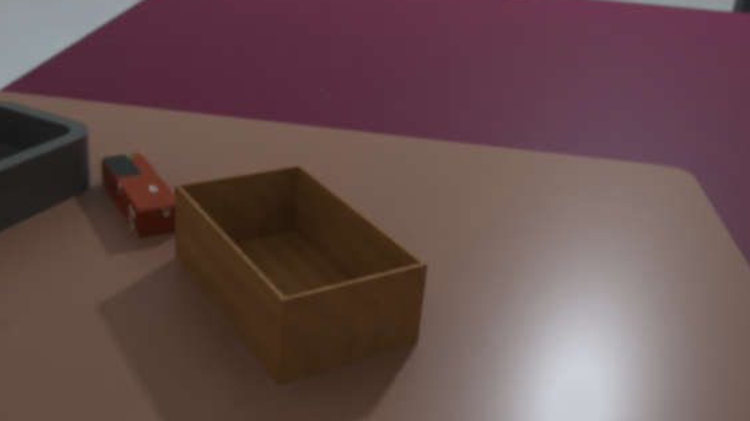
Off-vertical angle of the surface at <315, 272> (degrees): 90
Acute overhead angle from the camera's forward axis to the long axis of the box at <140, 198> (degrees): 33
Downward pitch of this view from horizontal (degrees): 26
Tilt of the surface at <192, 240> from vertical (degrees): 0
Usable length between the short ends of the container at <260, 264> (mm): 90
